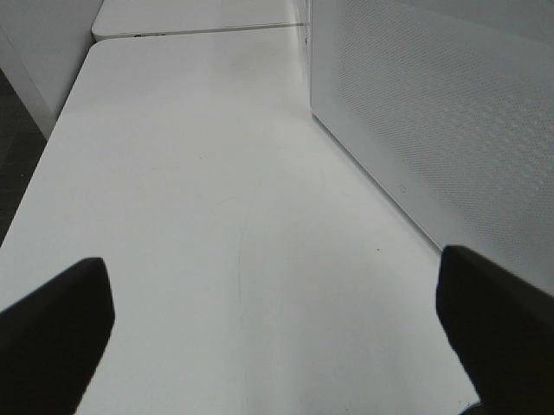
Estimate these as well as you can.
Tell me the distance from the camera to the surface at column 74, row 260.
41.4 cm

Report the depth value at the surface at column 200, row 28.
68.8 cm

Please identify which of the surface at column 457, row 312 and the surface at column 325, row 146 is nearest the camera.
the surface at column 457, row 312

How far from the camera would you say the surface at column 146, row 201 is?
45.8 cm

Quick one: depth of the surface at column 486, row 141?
29.0 cm

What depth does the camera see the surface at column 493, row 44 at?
25.7 cm

